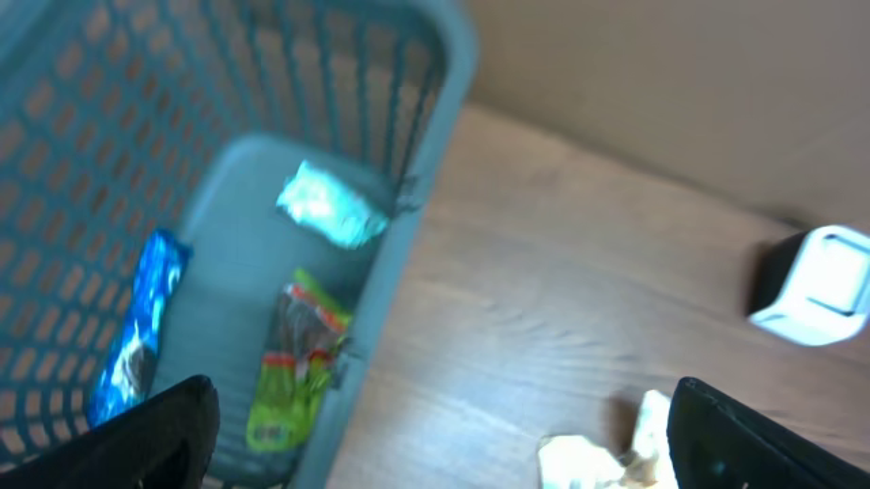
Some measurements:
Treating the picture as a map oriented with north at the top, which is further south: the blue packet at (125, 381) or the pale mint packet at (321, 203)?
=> the blue packet
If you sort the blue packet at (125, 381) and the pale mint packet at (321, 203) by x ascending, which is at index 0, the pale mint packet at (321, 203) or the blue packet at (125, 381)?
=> the blue packet
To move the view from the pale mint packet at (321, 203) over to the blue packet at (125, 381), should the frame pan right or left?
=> left
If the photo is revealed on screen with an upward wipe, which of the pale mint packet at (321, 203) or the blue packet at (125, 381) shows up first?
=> the blue packet
